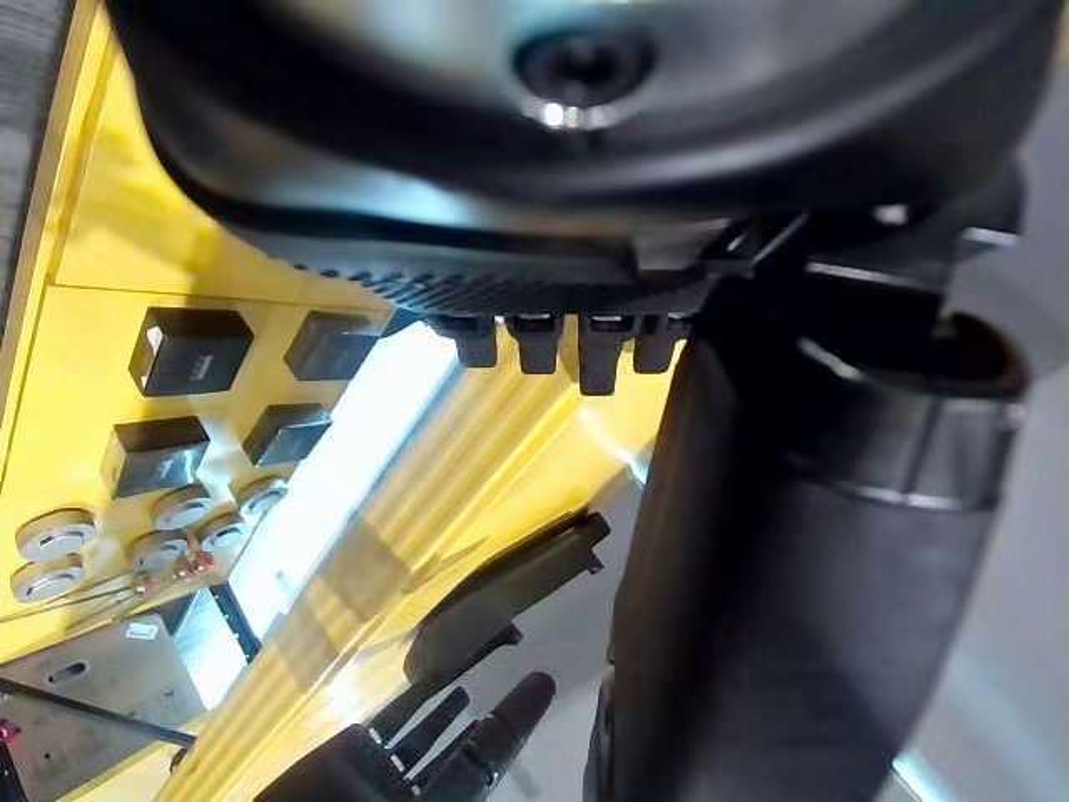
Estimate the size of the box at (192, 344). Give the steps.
True size ~ 11.6 cm
Edges: (192, 309), (192, 393)
Apparent size = 393 - 309 = 84 px
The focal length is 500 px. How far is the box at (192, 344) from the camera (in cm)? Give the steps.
Depth = focal length * true size / apparent size = 500 * 11.6 / 84 = 69.0 cm
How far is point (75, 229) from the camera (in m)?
0.49
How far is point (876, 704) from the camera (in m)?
0.05
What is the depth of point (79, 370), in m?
0.60
